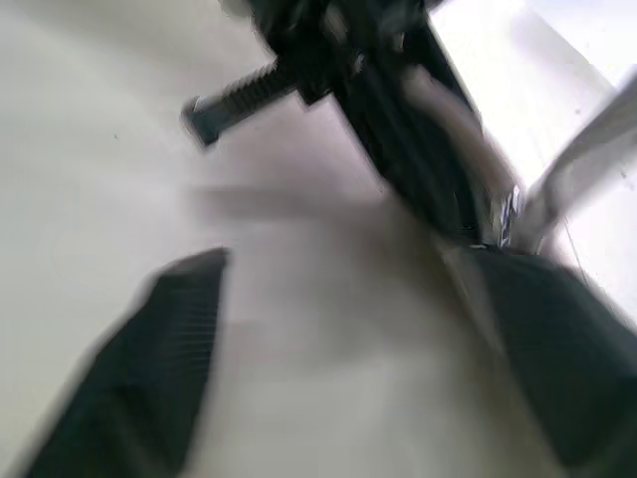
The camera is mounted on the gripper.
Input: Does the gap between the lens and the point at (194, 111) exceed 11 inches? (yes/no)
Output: no
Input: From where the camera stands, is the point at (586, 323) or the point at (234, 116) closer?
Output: the point at (586, 323)
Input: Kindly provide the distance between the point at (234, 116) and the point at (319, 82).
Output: around 1.1 inches
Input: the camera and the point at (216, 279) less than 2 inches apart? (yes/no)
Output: no
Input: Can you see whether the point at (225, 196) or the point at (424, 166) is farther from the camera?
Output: the point at (225, 196)
